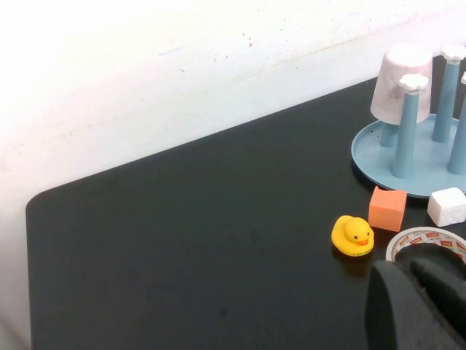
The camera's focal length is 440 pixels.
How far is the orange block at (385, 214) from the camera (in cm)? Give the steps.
Actual size ~ 4.8 cm
Edge pixels: (383, 228), (390, 190)
Apparent size = sqrt((390 - 383)**2 + (228 - 190)**2) = 39 px
Distance = focal length * actual size / apparent size = 440 * 4.8 / 39 = 54.2 cm
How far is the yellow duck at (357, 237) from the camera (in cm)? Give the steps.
Actual size ~ 4.7 cm
Edge pixels: (332, 231), (373, 241)
Apparent size = sqrt((373 - 332)**2 + (241 - 231)**2) = 42 px
Distance = focal length * actual size / apparent size = 440 * 4.7 / 42 = 49.2 cm
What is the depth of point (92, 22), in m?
0.573
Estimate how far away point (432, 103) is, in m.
0.739
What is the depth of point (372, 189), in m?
0.593
